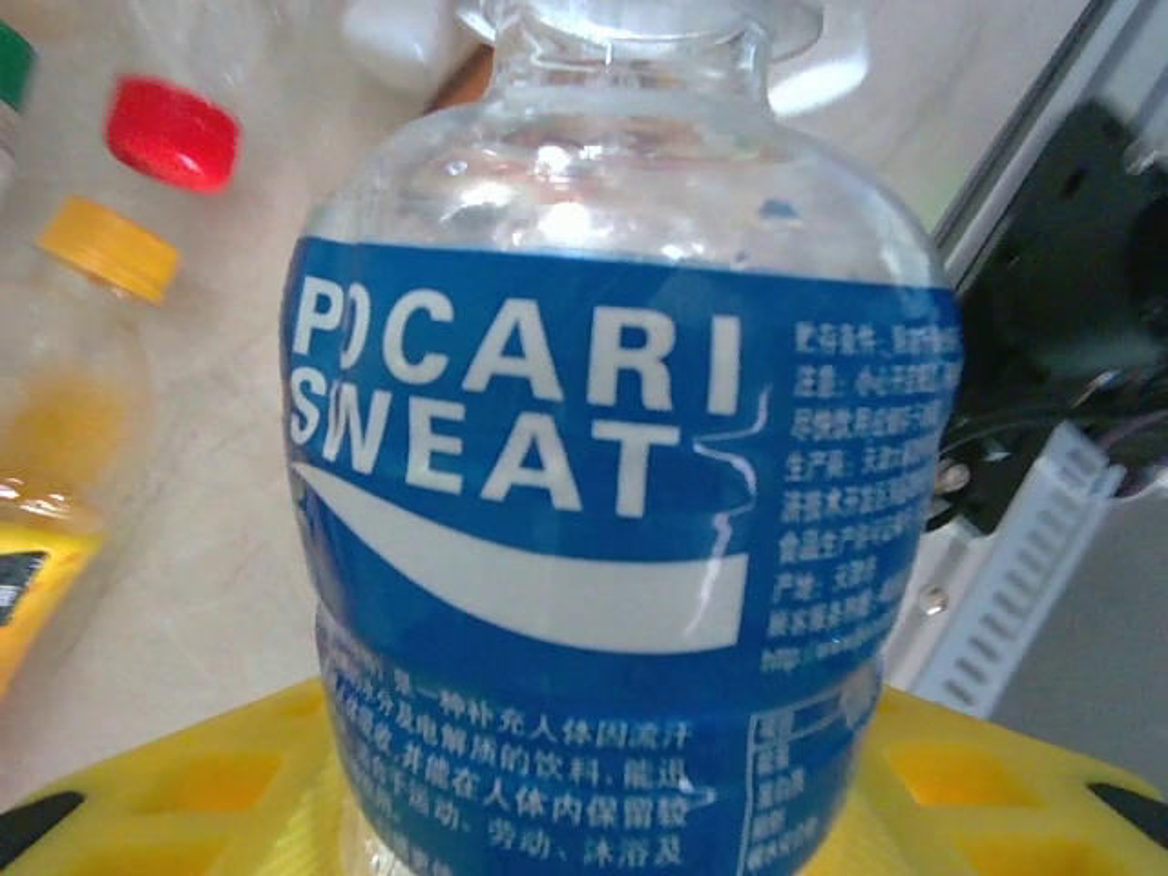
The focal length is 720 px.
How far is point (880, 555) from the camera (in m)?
0.060
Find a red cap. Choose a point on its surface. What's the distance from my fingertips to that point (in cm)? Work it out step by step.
Where the fingertips would meet: pixel (579, 711), depth ≈ 9.3 cm
Red cap: pixel (170, 134), depth ≈ 18.9 cm
Forward = object depth - fingertip depth = 18.9 - 9.3 = 9.6 cm
Right of the fingertips ≈ -10.8 cm
Down from the fingertips ≈ -11.7 cm
Distance = sqrt(forward^2 + right^2 + down^2) = sqrt(9.6^2 + (-10.8)^2 + (-11.7)^2) = 18.6 cm
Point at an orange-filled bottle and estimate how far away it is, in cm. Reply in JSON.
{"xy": [64, 420], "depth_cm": 20.0}
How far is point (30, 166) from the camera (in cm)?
21.7
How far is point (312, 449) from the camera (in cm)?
6.0
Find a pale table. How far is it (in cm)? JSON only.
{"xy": [239, 458], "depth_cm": 23.1}
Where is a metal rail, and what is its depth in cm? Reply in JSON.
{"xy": [1022, 550], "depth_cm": 31.1}
